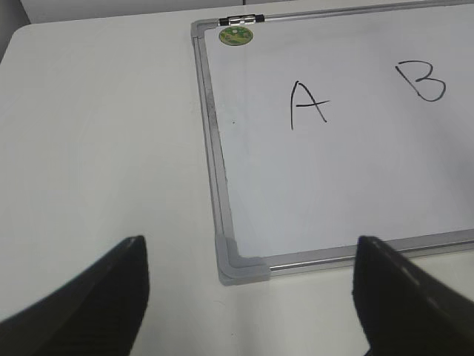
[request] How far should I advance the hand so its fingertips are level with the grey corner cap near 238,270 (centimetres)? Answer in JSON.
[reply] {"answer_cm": 19.1}
